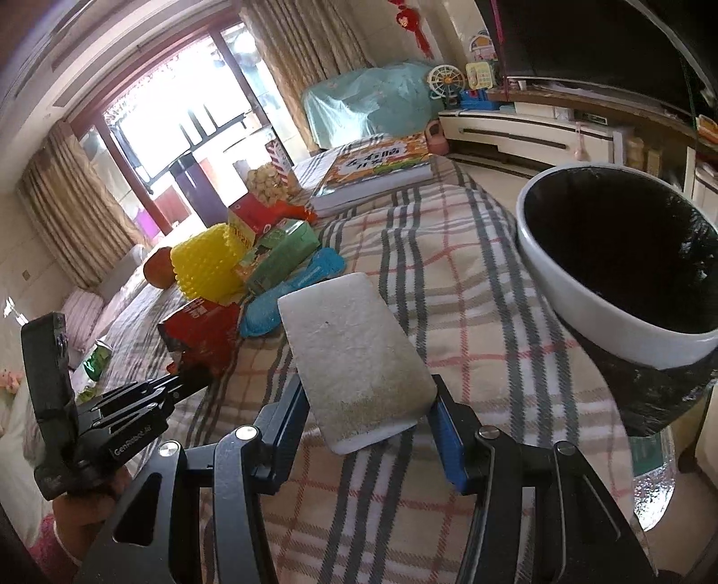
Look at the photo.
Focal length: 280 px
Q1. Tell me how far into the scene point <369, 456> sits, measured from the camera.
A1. Looks like 12.2 cm.

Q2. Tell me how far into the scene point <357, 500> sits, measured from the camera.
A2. Looks like 10.9 cm.

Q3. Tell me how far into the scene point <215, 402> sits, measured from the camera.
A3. Looks like 19.4 cm.

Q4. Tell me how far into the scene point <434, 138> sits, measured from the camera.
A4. Looks like 155.2 cm.

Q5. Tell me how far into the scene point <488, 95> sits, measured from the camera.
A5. Looks like 104.9 cm.

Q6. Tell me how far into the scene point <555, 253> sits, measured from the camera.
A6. Looks like 20.3 cm.

